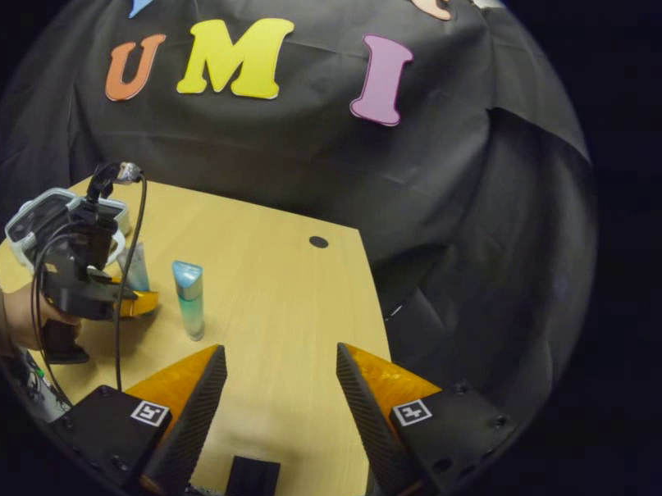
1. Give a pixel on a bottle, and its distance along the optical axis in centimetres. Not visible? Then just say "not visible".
x=189, y=295, 26 cm
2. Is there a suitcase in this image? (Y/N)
N.
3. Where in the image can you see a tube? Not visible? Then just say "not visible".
x=137, y=266
